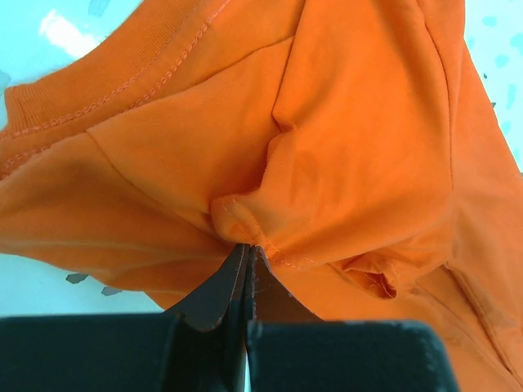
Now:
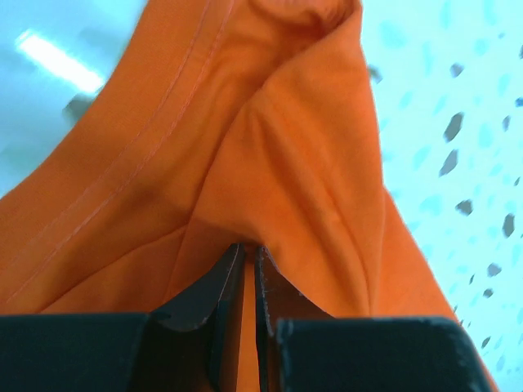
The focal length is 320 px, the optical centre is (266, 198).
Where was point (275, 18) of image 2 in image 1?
out of view
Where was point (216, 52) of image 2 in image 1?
out of view
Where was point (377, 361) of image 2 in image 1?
on the gripper
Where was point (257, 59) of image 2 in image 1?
out of view
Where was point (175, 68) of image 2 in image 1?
out of view
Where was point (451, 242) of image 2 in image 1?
out of view
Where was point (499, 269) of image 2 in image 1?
out of view
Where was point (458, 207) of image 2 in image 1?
out of view
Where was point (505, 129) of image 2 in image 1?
out of view
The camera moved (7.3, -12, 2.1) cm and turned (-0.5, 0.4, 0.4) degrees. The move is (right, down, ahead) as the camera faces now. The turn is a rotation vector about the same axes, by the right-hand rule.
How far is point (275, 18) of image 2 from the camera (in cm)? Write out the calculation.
Match in image 1: out of view, so can't triangulate
Estimated depth ~ 14.6 cm
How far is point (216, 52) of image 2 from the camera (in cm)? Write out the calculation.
Match in image 1: out of view, so can't triangulate
Estimated depth ~ 14.2 cm
